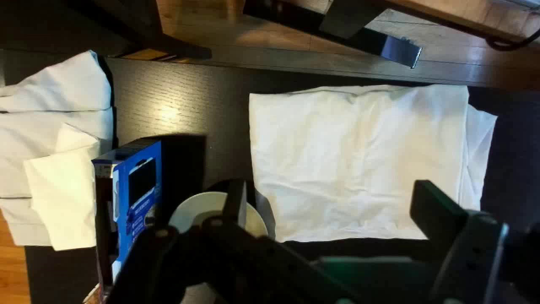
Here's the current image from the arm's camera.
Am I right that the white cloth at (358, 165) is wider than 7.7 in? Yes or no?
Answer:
yes
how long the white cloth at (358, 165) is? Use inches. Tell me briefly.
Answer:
The object referred to as the white cloth at (358, 165) is roughly 14.6 in long.
